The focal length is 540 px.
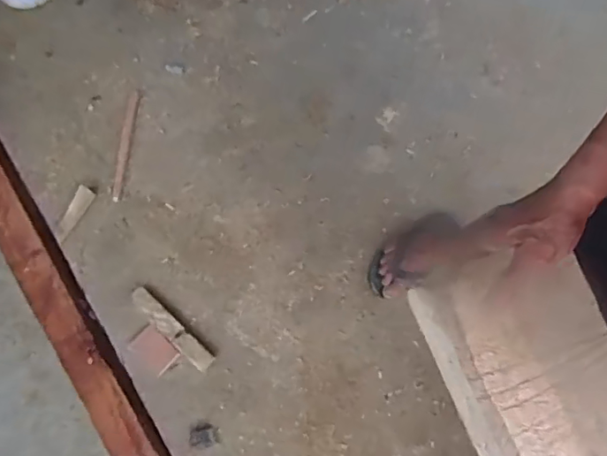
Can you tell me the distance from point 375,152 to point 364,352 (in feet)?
1.593

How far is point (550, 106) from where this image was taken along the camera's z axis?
4.495 feet

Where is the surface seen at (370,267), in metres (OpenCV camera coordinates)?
(0.153, 0.091, 1.219)

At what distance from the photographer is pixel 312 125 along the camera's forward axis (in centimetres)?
137.5

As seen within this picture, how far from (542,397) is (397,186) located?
852 mm

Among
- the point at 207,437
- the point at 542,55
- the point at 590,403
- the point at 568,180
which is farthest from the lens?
the point at 542,55

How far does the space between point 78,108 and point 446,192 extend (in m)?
0.944

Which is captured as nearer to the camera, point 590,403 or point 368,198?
point 590,403

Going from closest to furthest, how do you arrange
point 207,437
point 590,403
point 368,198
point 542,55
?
point 590,403
point 207,437
point 368,198
point 542,55

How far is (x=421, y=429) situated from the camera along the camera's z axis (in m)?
1.107

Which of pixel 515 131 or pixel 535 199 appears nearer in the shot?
pixel 535 199

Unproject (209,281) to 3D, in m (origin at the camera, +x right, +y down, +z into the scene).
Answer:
(-0.216, 0.125, 1.241)

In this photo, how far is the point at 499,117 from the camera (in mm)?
1332

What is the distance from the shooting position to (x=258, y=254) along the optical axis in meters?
1.264

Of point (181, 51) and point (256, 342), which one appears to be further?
point (181, 51)

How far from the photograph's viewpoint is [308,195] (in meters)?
1.303

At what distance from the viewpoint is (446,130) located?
4.356 feet

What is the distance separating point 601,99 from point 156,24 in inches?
45.56

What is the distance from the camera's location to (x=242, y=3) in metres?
1.492

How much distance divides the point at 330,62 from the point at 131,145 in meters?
0.552

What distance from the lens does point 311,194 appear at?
1.304m

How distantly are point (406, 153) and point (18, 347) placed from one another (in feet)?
3.325

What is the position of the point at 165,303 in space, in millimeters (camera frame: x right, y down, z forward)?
(-314, 174, 1225)
